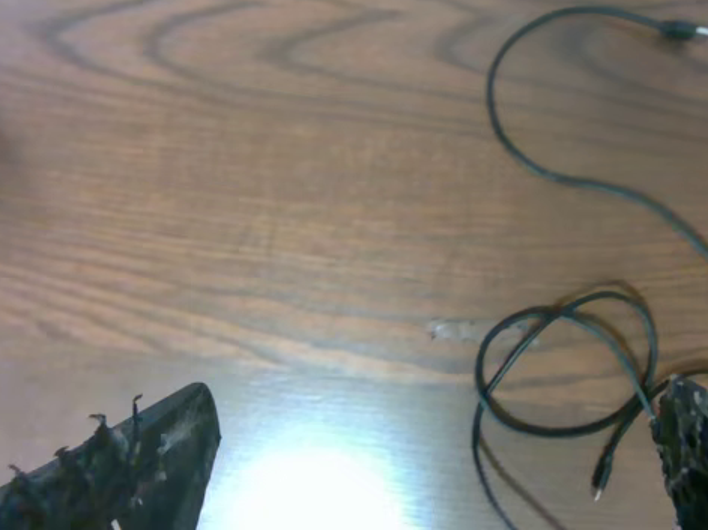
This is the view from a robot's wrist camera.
The small plug near (677, 29) is on the left or the right of the end effector? Format: JSON
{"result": "right"}
What's the forward offset of the small plug near (677, 29) from the fingertips along the tool axis? Give it in centimetres. Format: JSON
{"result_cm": 32.9}
Q: Based on the wrist camera image, which vertical direction must the end effector shift to point directly at the small plug near (677, 29)? Format: JSON
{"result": "up"}
